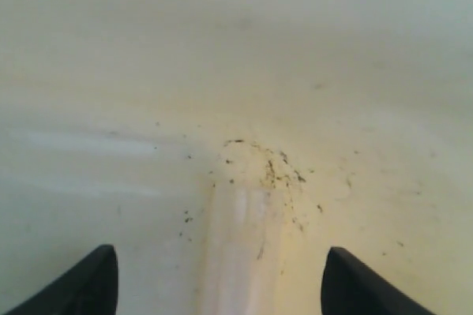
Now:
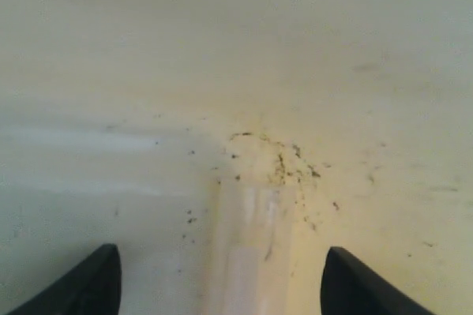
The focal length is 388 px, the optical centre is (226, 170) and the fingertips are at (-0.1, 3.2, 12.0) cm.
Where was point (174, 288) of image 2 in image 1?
[171, 283]
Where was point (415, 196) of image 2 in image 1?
[385, 198]
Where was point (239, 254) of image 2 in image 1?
[233, 253]
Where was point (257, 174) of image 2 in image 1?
[250, 178]
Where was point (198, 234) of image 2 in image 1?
[195, 232]
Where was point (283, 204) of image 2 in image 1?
[273, 206]
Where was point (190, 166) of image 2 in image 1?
[187, 169]
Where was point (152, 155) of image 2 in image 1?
[150, 159]
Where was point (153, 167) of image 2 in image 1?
[152, 170]
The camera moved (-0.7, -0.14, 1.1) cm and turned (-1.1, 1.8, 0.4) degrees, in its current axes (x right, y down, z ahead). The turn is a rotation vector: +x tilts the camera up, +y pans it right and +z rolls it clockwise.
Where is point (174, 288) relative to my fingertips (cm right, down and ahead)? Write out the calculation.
Same point in image 1: (171, 283)
Lens distortion: small
With the camera's turn undone = (171, 283) rotated by (1.1, -1.8, -0.4) degrees = (160, 276)
Shift in x = 160 - 174 = -14 px
Pixels from centre = 160 - 226 = -66 px
Depth = (focal length * move right - pixels from centre * move ahead) / shift = (388 * (-0.7) - (-66) * 1.1) / (-14) = (-271.6 - (-72.6)) / (-14) = -199 / (-14) = 14.2 cm
Right of the camera = (x - centre x) * depth / focal length = (174 - 226) * 14.2 / 388 = -1.9 cm
Down from the camera = (y - centre y) * depth / focal length = (288 - 170) * 14.2 / 388 = 4.3 cm
Offset = (right, down, depth) - fingertips = (-1.9, 4.3, 14.2) - (-0.1, 3.2, 12.0) = (-1.8, 1.1, 2.2) cm
Between the fingers? no
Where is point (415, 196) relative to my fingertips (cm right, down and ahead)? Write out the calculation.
Same point in image 1: (385, 198)
Lens distortion: small
With the camera's turn undone = (385, 198) rotated by (1.1, -1.8, -0.4) degrees = (371, 189)
Shift in x = 371 - 415 = -44 px
Pixels from centre = 371 - 226 = 145 px
Depth = (focal length * move right - pixels from centre * move ahead) / shift = (388 * (-0.7) - 145 * 1.1) / (-44) = (-271.6 - 159.5) / (-44) = -431.1 / (-44) = 9.8 cm
Right of the camera = (x - centre x) * depth / focal length = (415 - 226) * 9.8 / 388 = 4.8 cm
Down from the camera = (y - centre y) * depth / focal length = (196 - 170) * 9.8 / 388 = 0.7 cm
Offset = (right, down, depth) - fingertips = (4.8, 0.7, 9.8) - (-0.1, 3.2, 12.0) = (4.9, -2.5, -2.2) cm
Between the fingers? no
